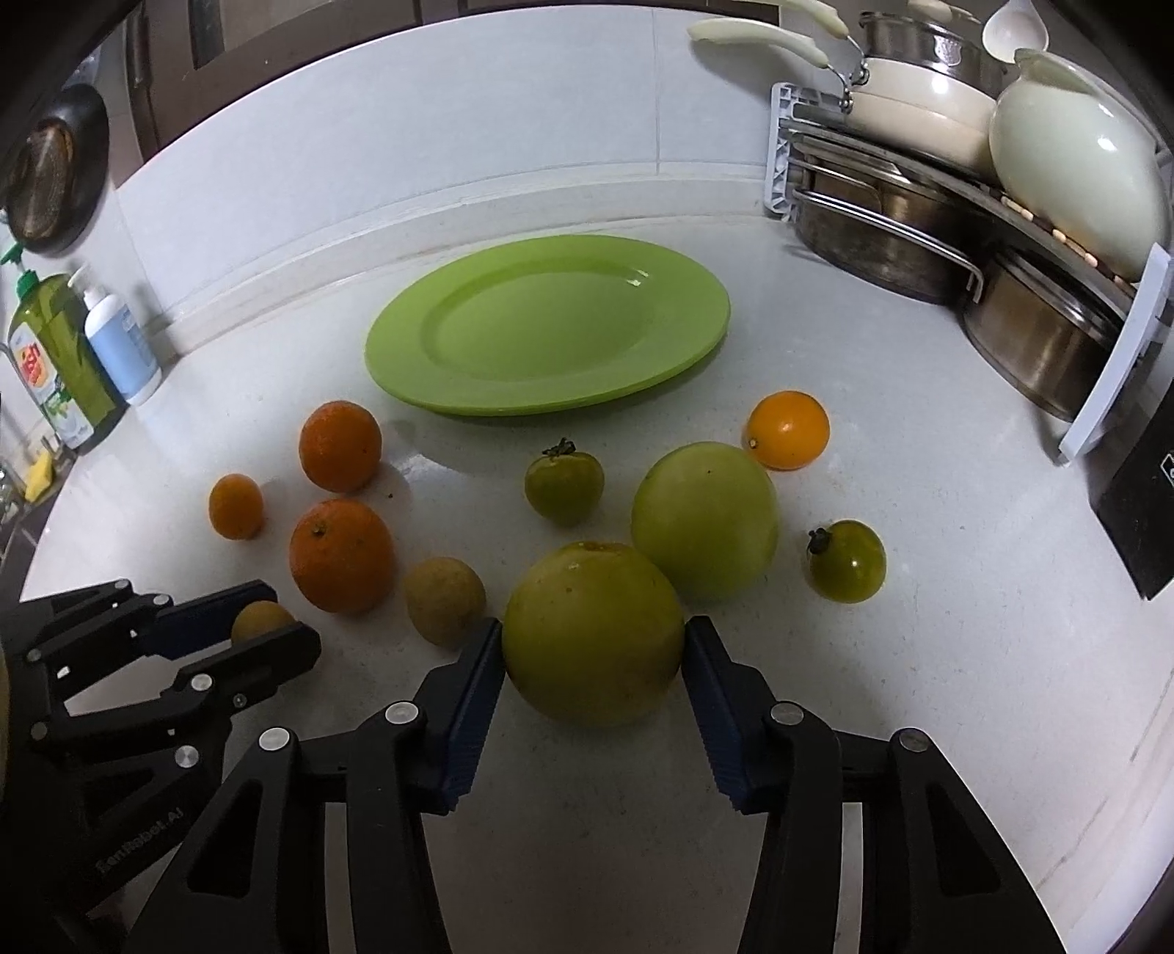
If the small fruit @ column 789, row 428 were packed so it is in the same image column as the orange fruit @ column 340, row 445, would that mean pushing it left? Answer: yes
If the large yellow-green round fruit @ column 593, row 627 were nudged slightly leftward in the image, would it get farther sideways from the small fruit @ column 789, row 428? Answer: yes
A person facing toward the camera: which side of the large yellow-green round fruit @ column 593, row 627 is the orange fruit @ column 340, row 445 on for them, right or left? Answer: right
In 'the small fruit @ column 789, row 428 is ___ the camera than the large yellow-green round fruit @ column 593, row 627', which phrase, farther from or closer to, would make the sentence wrong? Answer: closer to
A list sorted from nearest to farthest from the camera puts the large yellow-green round fruit @ column 593, row 627 before the small fruit @ column 789, row 428. Is that order correct or wrong? Answer: correct
